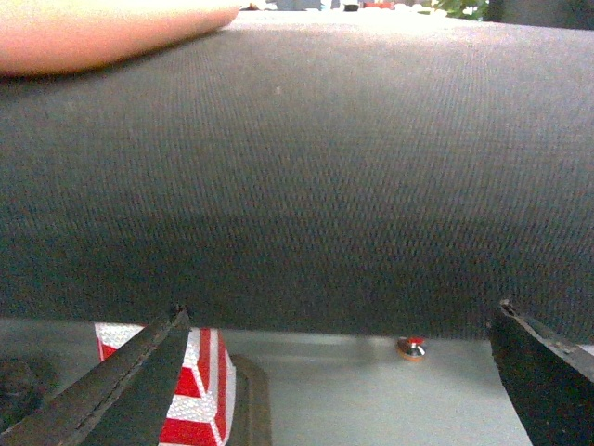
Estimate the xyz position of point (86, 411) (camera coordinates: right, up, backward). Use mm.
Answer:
(-37, -31, -63)

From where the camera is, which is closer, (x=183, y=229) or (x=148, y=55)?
(x=183, y=229)

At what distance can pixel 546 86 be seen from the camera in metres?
0.17

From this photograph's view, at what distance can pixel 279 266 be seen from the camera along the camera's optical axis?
11.9 cm

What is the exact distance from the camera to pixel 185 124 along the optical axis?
0.14 metres

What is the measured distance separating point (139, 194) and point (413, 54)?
0.590 feet

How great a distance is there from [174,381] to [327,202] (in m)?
0.07

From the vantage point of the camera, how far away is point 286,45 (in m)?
0.24

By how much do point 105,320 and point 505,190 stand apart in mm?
143

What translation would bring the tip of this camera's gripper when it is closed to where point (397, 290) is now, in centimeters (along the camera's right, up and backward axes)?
(2.1, 0.4, -1.8)

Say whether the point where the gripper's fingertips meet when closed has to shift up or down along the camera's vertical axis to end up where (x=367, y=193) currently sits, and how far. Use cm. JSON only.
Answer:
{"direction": "up", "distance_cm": 3.4}

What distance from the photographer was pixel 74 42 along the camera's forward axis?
0.516 feet

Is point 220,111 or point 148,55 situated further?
point 148,55

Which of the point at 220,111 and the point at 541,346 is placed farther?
the point at 220,111

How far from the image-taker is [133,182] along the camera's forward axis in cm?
12.1

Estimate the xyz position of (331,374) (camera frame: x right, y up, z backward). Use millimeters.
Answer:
(71, -352, -905)

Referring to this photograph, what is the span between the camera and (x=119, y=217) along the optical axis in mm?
119

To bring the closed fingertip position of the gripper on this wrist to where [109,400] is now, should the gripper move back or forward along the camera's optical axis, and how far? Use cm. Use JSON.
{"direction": "back", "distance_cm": 3.5}

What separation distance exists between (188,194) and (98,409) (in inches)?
2.73

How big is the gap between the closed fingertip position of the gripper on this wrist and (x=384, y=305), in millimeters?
28

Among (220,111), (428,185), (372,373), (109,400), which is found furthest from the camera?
(372,373)

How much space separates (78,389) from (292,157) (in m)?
0.09

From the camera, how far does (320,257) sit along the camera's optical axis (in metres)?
0.12

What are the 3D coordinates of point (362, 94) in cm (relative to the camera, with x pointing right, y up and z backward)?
(2.6, 5.9, -16.0)

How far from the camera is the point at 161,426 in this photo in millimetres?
88

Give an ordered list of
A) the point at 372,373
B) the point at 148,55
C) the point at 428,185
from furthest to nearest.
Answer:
the point at 372,373 > the point at 148,55 > the point at 428,185

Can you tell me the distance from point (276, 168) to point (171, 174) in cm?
3.5
